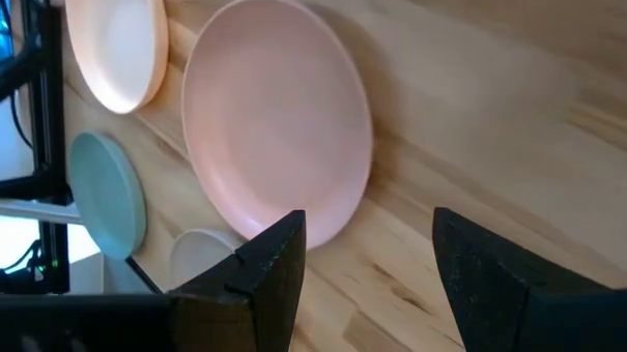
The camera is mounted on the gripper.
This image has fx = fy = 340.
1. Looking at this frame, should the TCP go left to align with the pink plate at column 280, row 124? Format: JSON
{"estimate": true}
